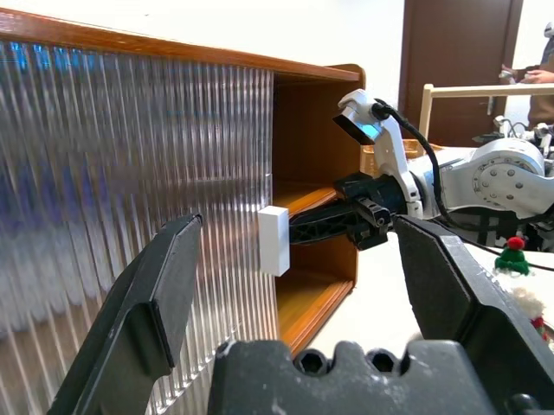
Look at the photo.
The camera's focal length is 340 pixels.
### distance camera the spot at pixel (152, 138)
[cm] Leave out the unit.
18.9

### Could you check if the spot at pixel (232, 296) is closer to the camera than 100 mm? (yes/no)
No.

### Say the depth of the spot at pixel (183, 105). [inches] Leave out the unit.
8.1

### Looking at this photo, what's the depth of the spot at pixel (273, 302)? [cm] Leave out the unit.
33.0

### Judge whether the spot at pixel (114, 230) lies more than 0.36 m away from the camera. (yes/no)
No.

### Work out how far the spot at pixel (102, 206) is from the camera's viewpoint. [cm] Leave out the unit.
16.8

